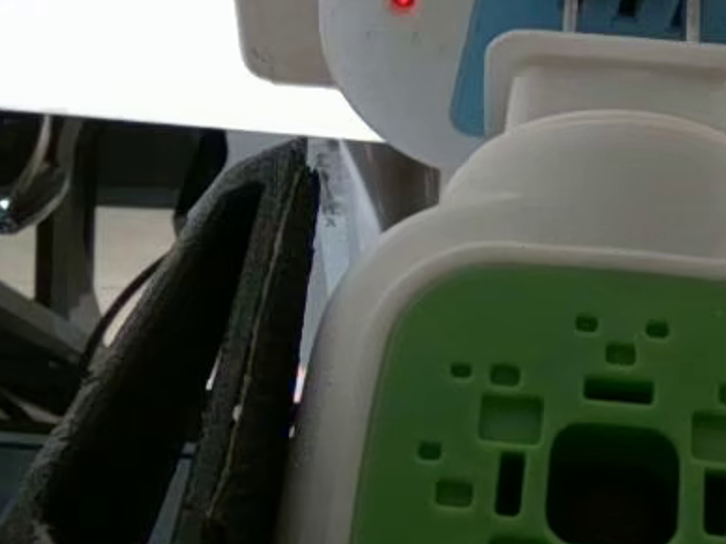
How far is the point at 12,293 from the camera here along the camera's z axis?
610 mm

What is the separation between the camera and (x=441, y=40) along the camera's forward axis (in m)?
0.140

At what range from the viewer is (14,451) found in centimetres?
37.3

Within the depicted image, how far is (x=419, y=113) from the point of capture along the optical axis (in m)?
0.146

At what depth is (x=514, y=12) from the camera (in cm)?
13.7
